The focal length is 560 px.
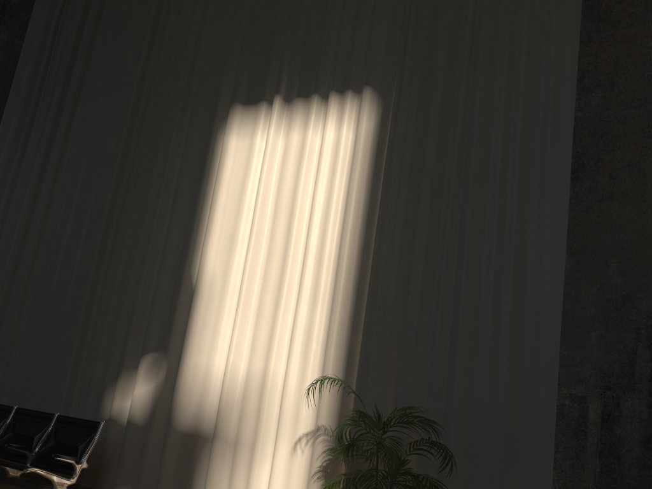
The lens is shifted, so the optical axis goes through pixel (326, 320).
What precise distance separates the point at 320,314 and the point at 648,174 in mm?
2967

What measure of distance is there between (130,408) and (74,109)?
14.0 ft

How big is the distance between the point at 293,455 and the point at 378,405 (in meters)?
0.91

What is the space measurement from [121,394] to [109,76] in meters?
4.25

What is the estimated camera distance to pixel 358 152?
5451 millimetres

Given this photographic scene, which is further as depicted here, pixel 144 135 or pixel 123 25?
pixel 123 25

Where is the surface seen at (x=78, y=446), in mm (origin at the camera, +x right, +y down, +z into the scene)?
(-2234, 1142, 5052)

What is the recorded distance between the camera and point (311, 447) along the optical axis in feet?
16.4

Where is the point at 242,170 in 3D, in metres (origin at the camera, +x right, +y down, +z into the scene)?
(-0.91, -1.62, 6.06)

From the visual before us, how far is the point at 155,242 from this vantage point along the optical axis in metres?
6.32

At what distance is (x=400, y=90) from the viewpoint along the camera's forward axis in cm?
542

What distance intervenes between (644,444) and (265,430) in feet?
10.2

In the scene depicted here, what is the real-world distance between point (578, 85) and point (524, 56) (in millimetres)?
541

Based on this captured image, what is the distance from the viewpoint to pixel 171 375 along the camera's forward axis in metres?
5.84

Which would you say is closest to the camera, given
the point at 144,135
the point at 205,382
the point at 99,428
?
the point at 99,428

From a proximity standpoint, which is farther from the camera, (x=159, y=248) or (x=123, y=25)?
(x=123, y=25)

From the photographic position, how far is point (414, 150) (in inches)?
207

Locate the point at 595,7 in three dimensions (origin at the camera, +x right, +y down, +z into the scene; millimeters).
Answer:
(2407, -2792, 4994)

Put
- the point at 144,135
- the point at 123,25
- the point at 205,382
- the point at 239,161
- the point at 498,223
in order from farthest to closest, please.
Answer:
the point at 123,25 > the point at 144,135 > the point at 239,161 > the point at 205,382 > the point at 498,223

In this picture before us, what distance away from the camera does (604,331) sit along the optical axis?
4360mm

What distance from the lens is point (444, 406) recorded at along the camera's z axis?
4.56 meters

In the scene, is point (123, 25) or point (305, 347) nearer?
point (305, 347)

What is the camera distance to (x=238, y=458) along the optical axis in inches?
206
